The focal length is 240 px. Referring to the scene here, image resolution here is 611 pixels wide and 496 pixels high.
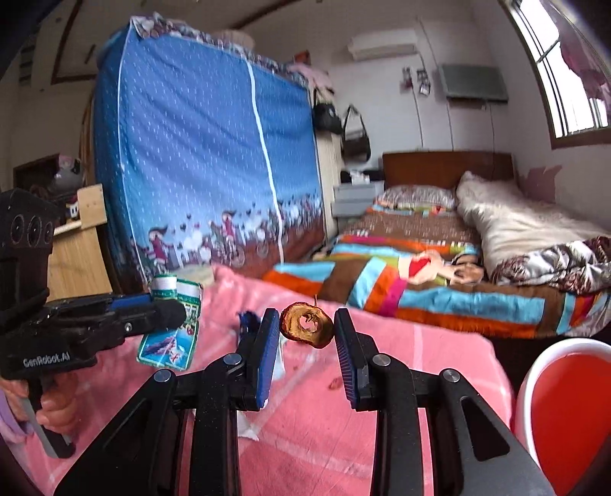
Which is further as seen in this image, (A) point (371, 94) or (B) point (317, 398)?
(A) point (371, 94)

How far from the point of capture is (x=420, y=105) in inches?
73.09

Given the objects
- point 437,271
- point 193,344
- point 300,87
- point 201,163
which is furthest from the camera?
point 300,87

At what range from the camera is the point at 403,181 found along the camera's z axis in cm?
210.1

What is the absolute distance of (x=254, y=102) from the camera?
1109 millimetres

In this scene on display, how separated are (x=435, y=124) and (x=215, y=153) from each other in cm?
217.4

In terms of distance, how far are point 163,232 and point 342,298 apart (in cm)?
67.3

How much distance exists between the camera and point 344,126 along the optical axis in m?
2.30

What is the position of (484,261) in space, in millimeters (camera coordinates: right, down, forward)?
(590, 24, 599)

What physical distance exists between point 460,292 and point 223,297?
509mm

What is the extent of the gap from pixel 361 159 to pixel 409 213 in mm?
1079

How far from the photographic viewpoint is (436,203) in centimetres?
166.5

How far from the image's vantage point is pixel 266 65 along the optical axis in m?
1.19

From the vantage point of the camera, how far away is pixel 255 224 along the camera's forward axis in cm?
116.3

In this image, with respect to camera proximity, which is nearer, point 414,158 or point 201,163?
point 201,163

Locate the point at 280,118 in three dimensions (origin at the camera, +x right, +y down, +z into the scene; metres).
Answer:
(-0.146, -0.871, 1.317)

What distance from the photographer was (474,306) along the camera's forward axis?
42.2cm
